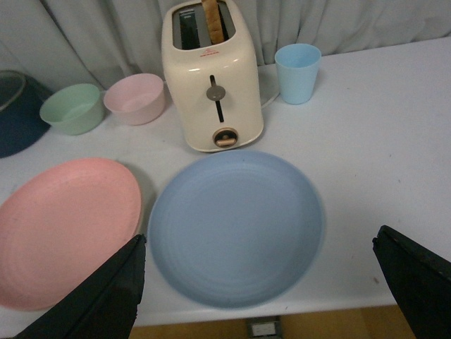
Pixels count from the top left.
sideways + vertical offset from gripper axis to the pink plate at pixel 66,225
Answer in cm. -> 24.7 cm to the left / 20.7 cm down
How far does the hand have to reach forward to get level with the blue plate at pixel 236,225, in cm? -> 21.6 cm
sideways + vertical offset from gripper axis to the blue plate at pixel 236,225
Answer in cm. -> 0.6 cm to the right / 18.0 cm down
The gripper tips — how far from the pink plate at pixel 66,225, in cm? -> 40.4 cm
